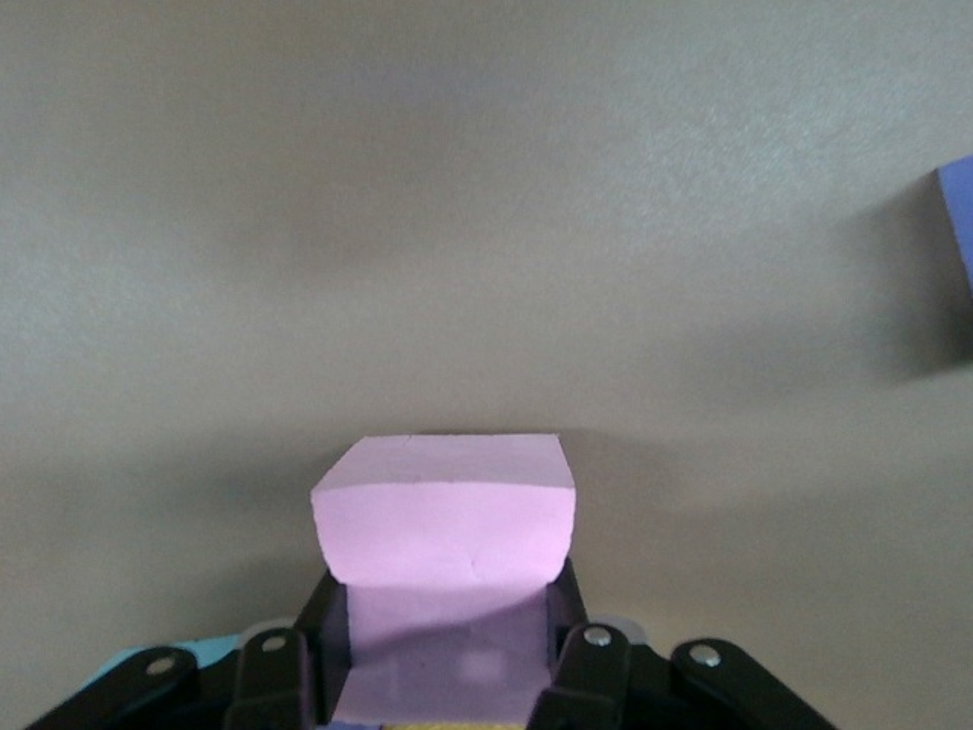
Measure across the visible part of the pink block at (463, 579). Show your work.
True size ≈ 5.2 cm
Endpoints: (338, 579), (554, 579)
Apparent size = 554 − 338 = 216 px
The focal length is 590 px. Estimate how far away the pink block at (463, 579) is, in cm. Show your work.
Distance = focal length × true size / apparent size = 590 × 5.2 / 216 = 14.2 cm
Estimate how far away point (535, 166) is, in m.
0.21
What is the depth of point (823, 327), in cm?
20.4
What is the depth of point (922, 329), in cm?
20.2
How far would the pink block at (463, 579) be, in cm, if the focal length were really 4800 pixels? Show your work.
Distance = focal length × true size / apparent size = 4800 × 5.2 / 216 = 115.6 cm
